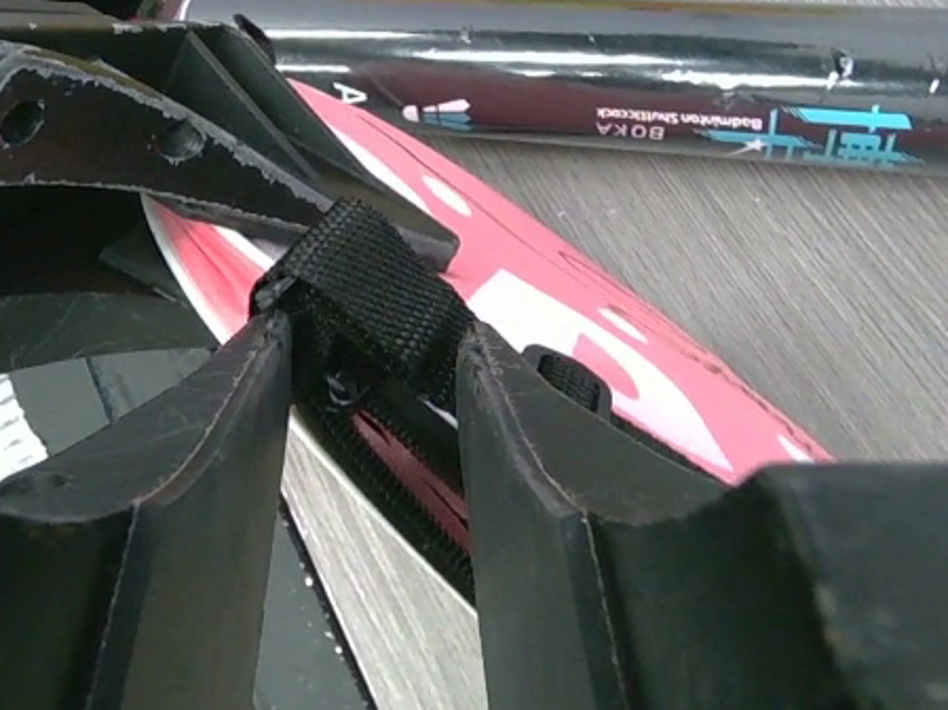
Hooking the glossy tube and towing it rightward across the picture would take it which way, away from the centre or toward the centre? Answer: away from the centre
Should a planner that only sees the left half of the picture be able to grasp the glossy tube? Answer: no
